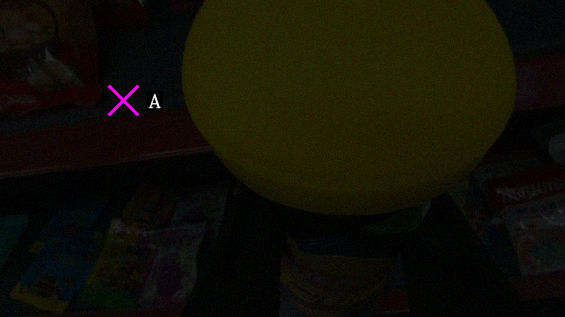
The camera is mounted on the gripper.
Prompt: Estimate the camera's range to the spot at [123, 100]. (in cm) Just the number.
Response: 36

